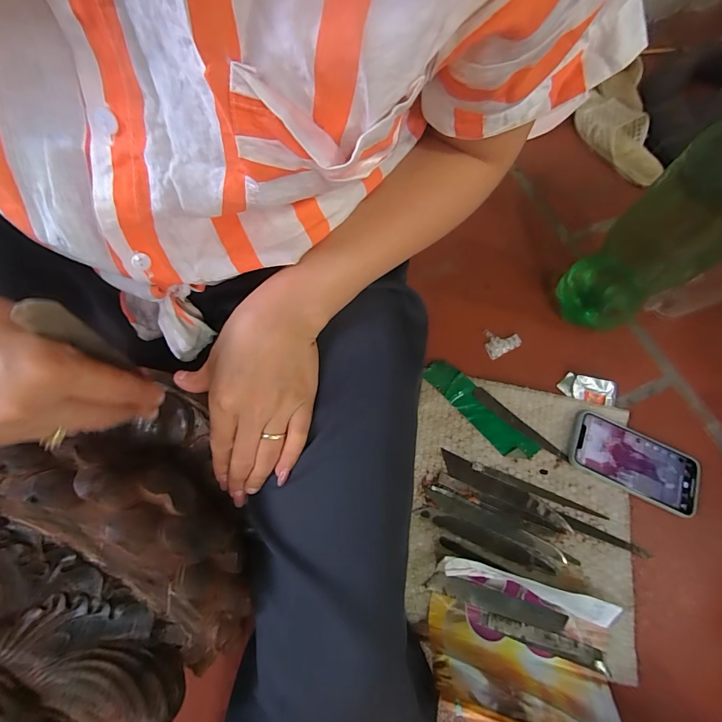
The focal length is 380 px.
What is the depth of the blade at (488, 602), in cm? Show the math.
Edge pixels: (428, 579), (565, 625)
Physical span across the view ~ 16.0 cm
Span in pixels = sqrt((565 - 428)**2 + (625 - 579)**2) = 145 px
Depth = focal length * physical span / span in pixels = 380 * 16.0 / 145 = 41.9 cm
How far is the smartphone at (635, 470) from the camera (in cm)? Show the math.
Edge pixels: (572, 435), (698, 492)
Physical span across the view ~ 17.6 cm
Span in pixels = sqrt((698 - 572)**2 + (492 - 435)**2) = 138 px
Depth = focal length * physical span / span in pixels = 380 * 17.6 / 138 = 48.5 cm
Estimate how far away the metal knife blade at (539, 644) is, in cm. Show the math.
Edge pixels: (468, 618), (604, 662)
Physical span across the view ~ 15.5 cm
Span in pixels = sqrt((604 - 468)**2 + (662 - 618)**2) = 143 px
Depth = focal length * physical span / span in pixels = 380 * 15.5 / 143 = 41.2 cm
